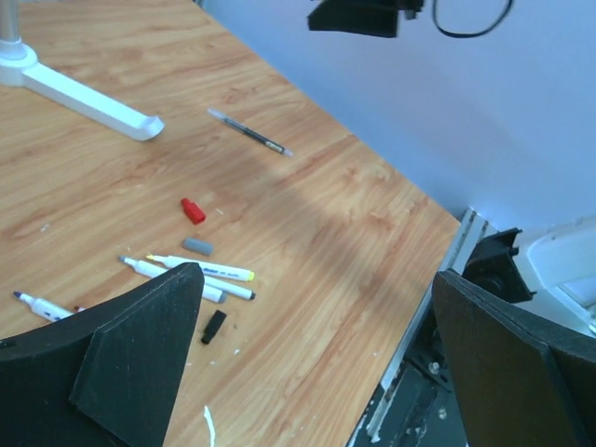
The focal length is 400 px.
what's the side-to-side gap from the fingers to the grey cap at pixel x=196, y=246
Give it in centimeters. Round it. The off-center distance of the grey cap at pixel x=196, y=246 from the gripper centerline is 13 centimeters to the left.
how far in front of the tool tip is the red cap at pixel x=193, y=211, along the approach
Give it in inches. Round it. The gripper's remaining advance to be level with the red cap at pixel x=193, y=211 is 9 inches.
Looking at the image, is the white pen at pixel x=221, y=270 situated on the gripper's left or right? In this image, the white pen at pixel x=221, y=270 sits on the gripper's left.
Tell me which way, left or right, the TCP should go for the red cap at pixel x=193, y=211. Compared with the jaws, the red cap at pixel x=193, y=211 is off to the left.
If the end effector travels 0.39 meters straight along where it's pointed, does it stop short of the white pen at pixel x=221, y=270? No
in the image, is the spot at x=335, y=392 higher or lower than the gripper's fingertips In the image, the spot at x=335, y=392 appears lower than the gripper's fingertips.
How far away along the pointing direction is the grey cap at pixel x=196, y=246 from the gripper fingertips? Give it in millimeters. The approach depth from the fingertips to the grey cap at pixel x=196, y=246 is about 180 millimeters.
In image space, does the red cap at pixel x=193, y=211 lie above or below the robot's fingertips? The red cap at pixel x=193, y=211 appears above the robot's fingertips in the picture.
